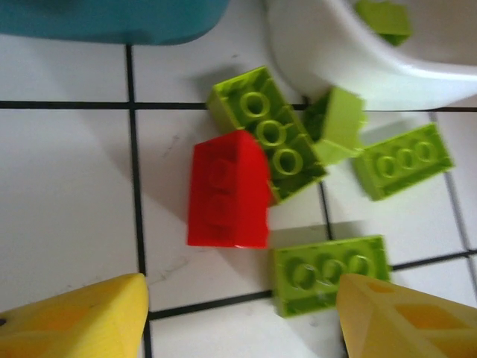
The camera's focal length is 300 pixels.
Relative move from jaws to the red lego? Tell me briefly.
Head 0.4cm left, 1.3cm up and 3.6cm forward.
